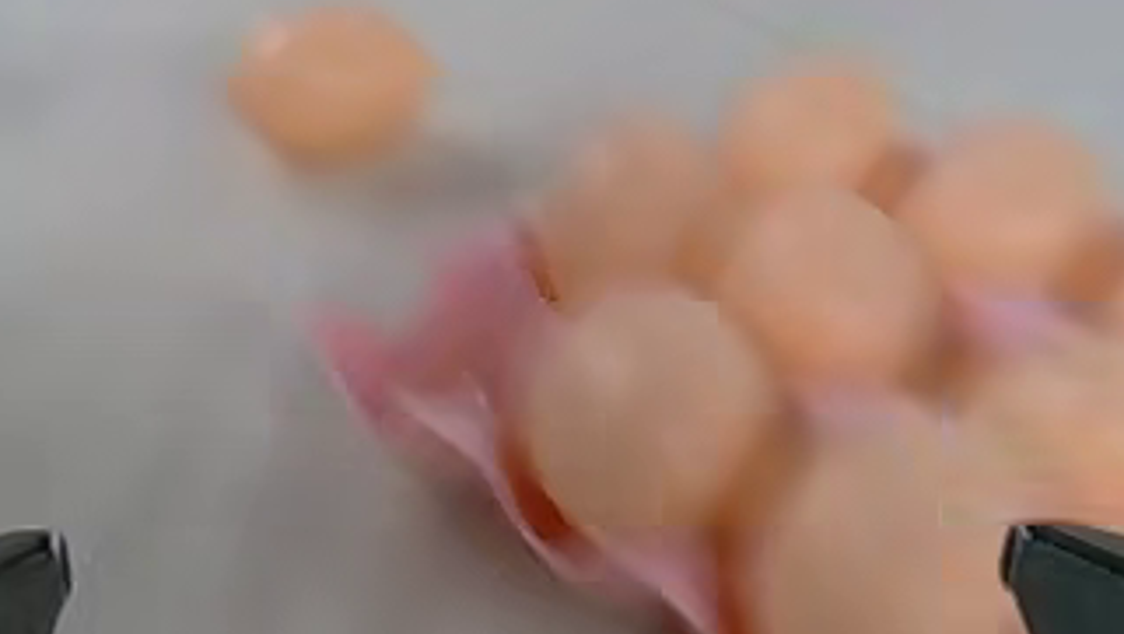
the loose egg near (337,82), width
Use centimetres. Best guess: 5.0 centimetres.
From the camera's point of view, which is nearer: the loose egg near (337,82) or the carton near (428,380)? Closer: the carton
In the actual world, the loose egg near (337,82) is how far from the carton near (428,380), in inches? roughly 4.3 inches
